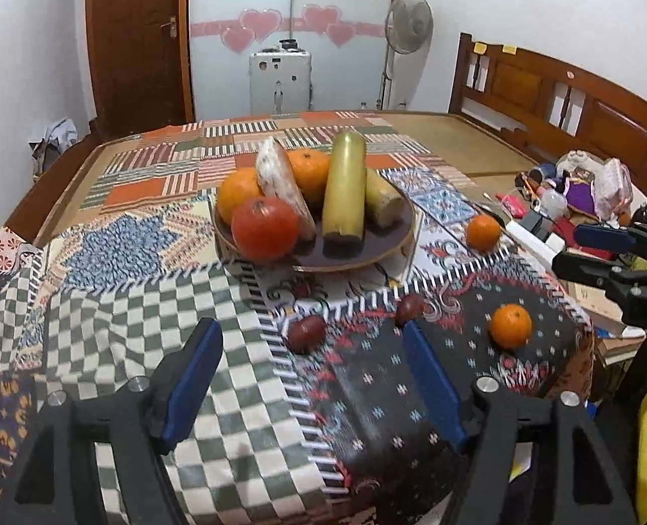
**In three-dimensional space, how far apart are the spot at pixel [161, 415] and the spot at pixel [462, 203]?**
38.0 cm.

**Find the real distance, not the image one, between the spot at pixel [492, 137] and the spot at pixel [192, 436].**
165.4 cm.

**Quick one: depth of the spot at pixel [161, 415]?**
6.5 cm.

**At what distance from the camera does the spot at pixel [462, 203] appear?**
35.7 cm.

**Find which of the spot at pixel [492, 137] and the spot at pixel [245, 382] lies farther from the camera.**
The spot at pixel [492, 137].

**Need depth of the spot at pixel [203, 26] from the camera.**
144.6 cm.

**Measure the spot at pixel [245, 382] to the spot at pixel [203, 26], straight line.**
215.5 cm.

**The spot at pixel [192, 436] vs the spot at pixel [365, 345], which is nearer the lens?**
The spot at pixel [192, 436].

